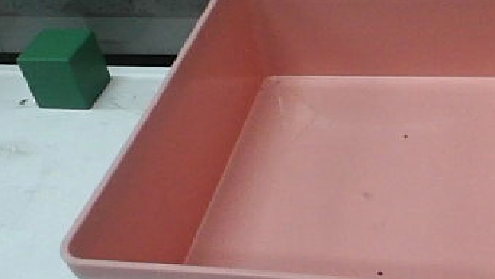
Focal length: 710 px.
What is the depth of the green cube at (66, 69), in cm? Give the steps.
Actual span ≈ 6.9 cm
Edge pixels: (21, 69), (106, 69)
Span in pixels = 106 - 21 = 85 px
Depth = focal length * actual span / span in pixels = 710 * 6.9 / 85 = 57.6 cm
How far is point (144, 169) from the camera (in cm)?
40.8
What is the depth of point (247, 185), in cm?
51.1
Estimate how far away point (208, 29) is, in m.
0.492
